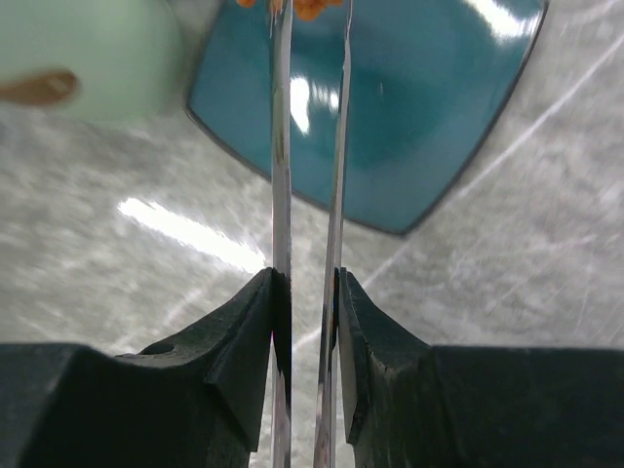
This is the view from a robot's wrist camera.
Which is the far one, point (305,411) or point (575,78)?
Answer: point (305,411)
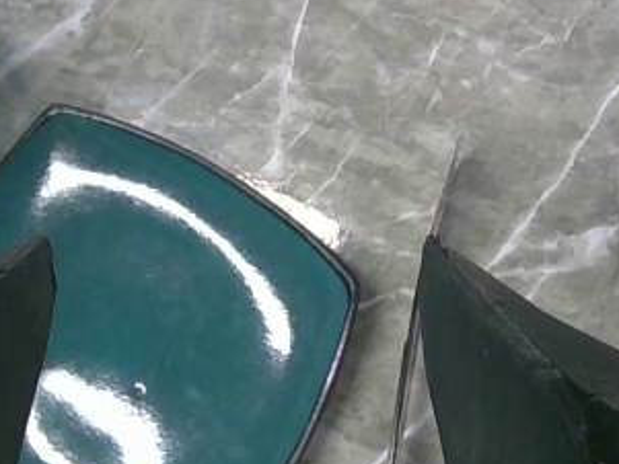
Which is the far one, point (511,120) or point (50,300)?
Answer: point (511,120)
